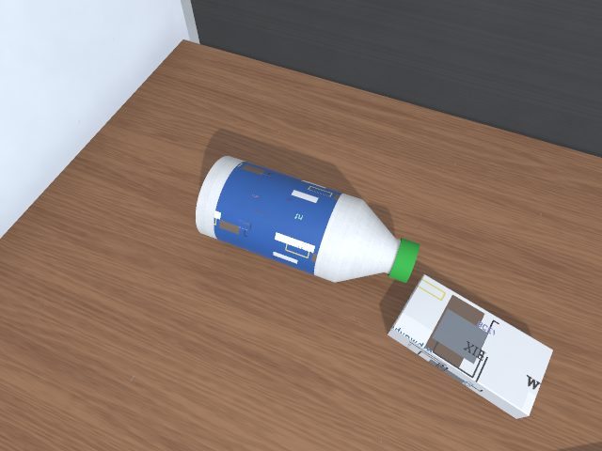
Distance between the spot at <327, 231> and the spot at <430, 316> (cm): 9.6
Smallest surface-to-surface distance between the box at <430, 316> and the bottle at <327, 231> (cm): 0.9
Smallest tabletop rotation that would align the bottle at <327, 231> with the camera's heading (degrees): 70
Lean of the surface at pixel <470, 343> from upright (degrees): 90
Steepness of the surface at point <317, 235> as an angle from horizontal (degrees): 36
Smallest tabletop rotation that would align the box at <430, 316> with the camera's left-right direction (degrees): 35
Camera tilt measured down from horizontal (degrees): 59
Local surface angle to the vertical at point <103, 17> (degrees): 0
